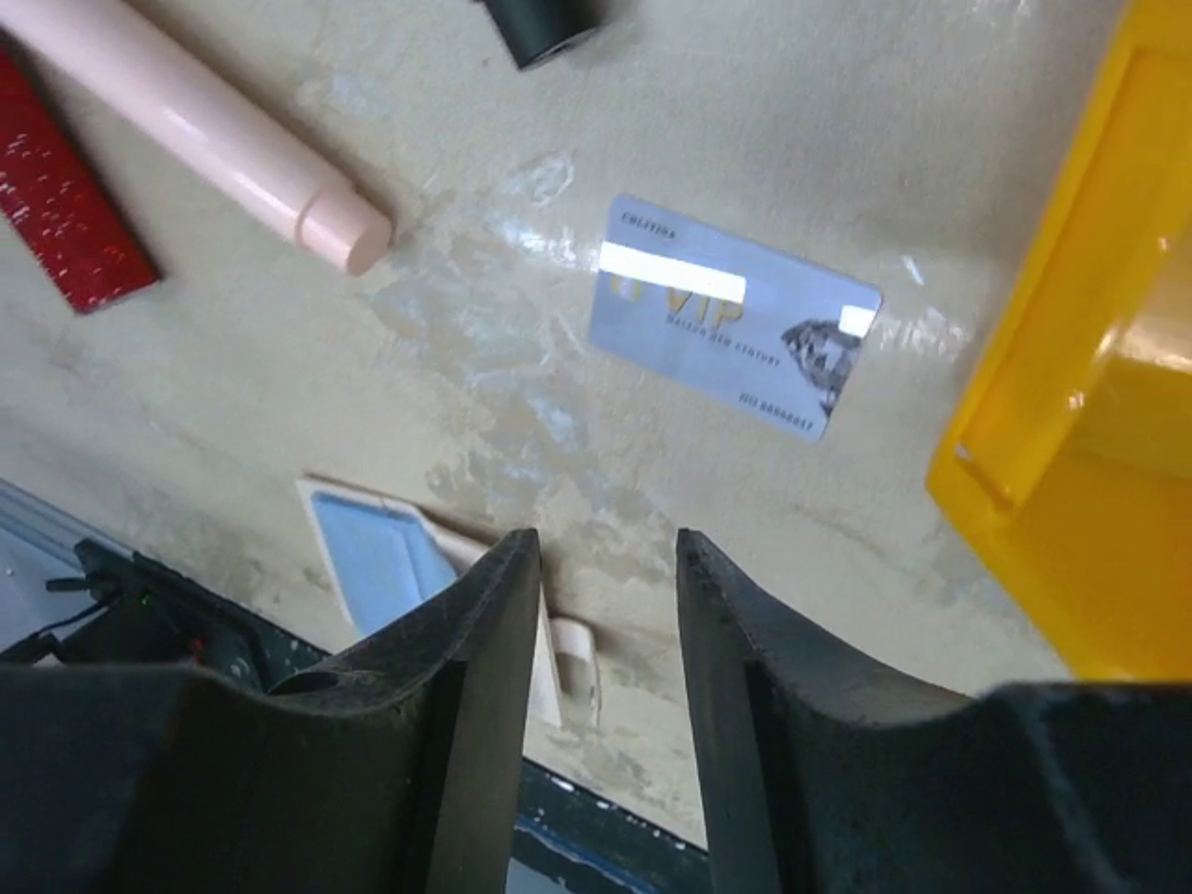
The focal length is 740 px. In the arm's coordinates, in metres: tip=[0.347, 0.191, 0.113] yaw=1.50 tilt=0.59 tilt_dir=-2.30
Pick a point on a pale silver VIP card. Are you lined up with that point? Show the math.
Pale silver VIP card: pixel (742, 321)
Going straight down, the gripper lands at: (761, 367)
Error right in the picture ≈ -0.008 m
Error up in the picture ≈ 0.013 m
Picture right, in the arm's axes = (cos(yaw), sin(yaw)) = (cos(1.50), sin(1.50)) = (0.071, 0.997)
Picture up, in the arm's axes = (-sin(yaw), cos(yaw)) = (-0.997, 0.071)
Move = error right × picture right + error up × picture up = -0.008 × (0.071, 0.997) + 0.013 × (-0.997, 0.071) = (-0.014, -0.007) m
Goal = tip + move = (0.347, 0.191) + (-0.014, -0.007) = (0.333, 0.184) m
Distance to move = √((-0.014)² + (-0.007)²) = 0.016 m
Lined up (within 0.02 m)? 0.016 < 0.02, so yes
